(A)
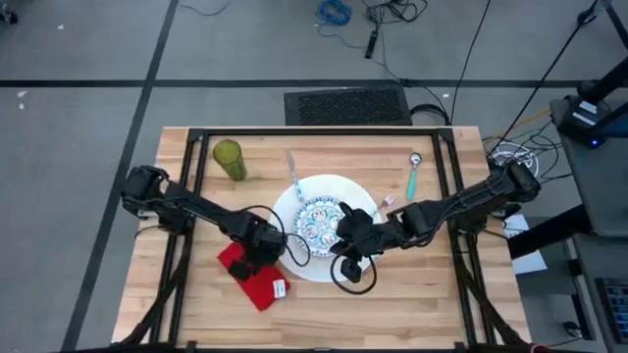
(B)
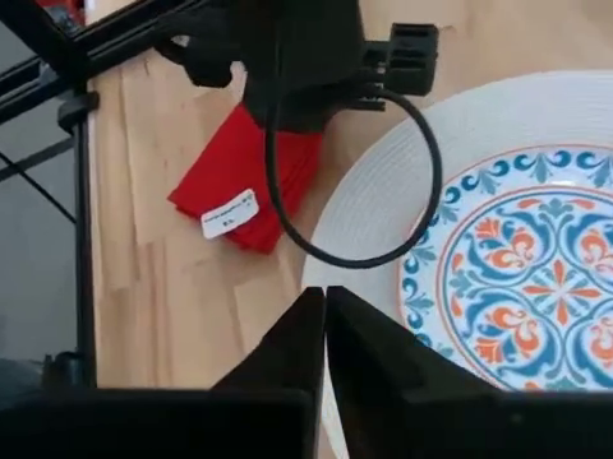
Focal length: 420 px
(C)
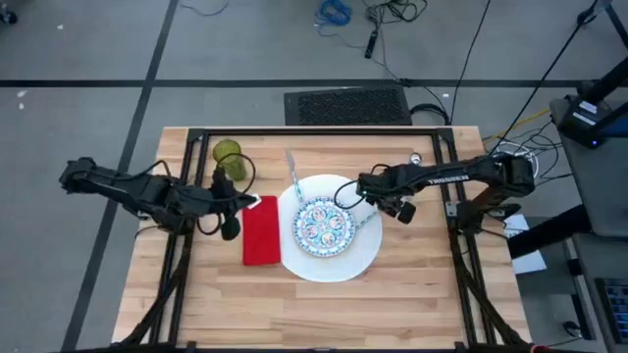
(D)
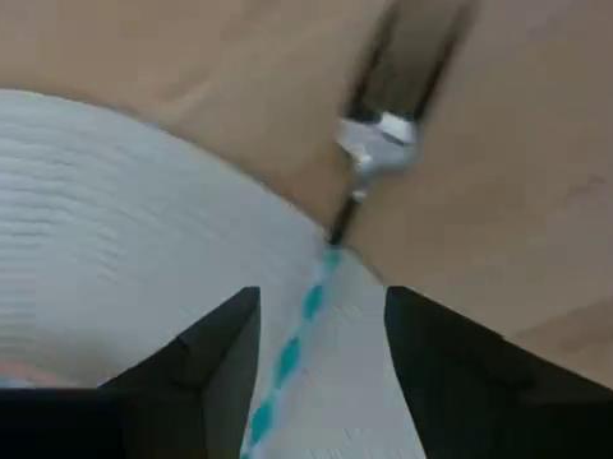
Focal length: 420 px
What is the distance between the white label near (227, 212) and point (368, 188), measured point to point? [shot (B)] 120mm.
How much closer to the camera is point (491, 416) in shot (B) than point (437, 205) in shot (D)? 96mm.
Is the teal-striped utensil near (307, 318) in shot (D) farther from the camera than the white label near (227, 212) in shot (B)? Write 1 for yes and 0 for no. 0
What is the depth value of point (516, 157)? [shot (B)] 307mm.
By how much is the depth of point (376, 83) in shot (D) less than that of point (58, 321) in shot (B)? 1273mm.
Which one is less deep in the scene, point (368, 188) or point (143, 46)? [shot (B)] Point (368, 188).
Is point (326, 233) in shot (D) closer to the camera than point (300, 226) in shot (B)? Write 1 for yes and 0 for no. 1
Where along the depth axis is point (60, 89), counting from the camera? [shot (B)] 513mm.
